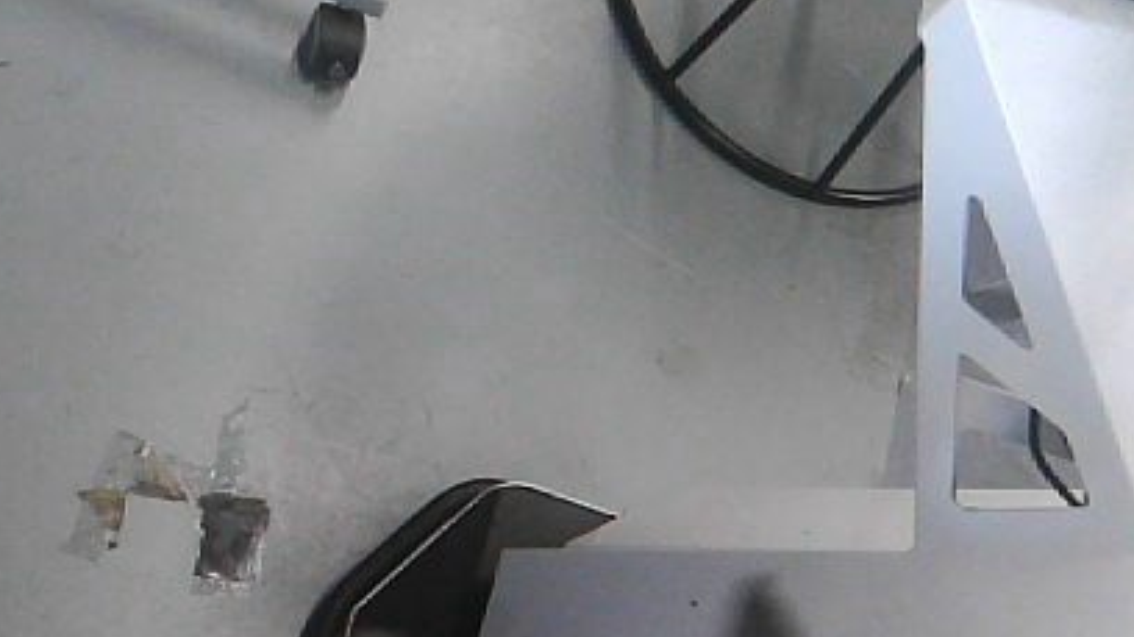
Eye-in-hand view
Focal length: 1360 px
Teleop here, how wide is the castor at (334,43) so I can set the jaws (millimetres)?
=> 55
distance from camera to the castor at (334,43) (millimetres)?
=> 1119
